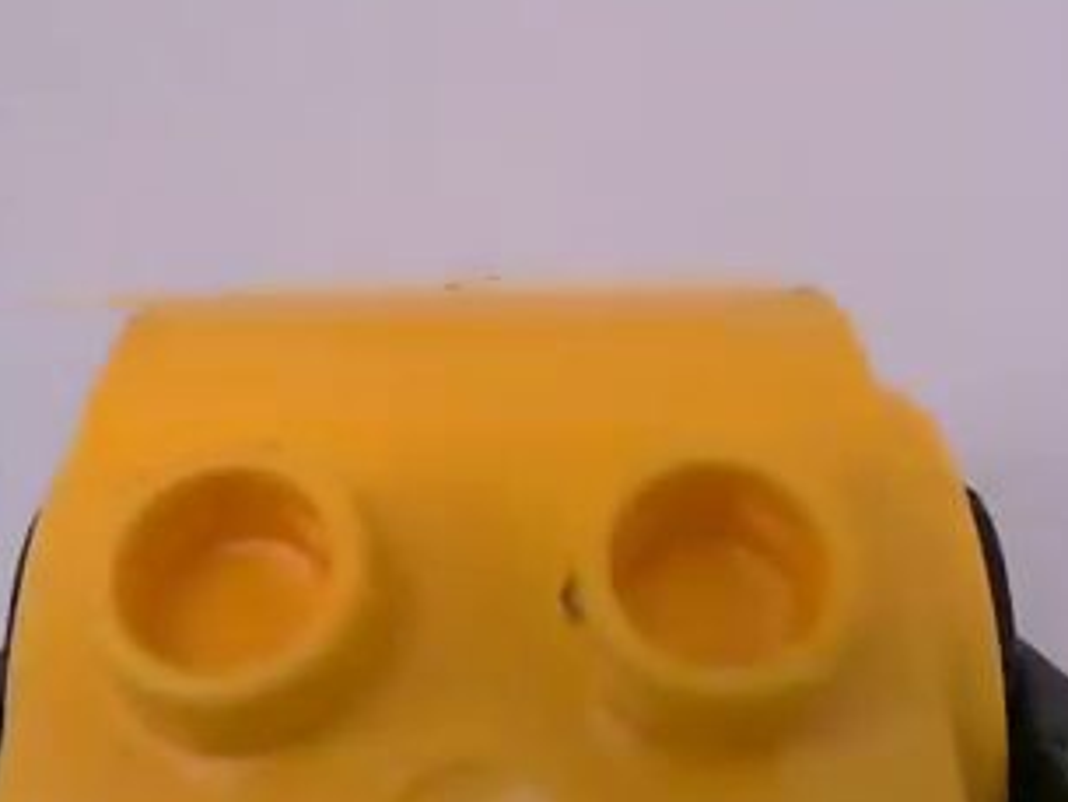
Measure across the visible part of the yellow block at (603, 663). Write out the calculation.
Real size ≈ 5.2 cm
Edge pixels: (8, 663), (996, 663)
Size in the image = 996 − 8 = 988 px
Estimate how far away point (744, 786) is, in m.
0.063
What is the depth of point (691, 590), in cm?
6.8
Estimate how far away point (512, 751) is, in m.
0.063
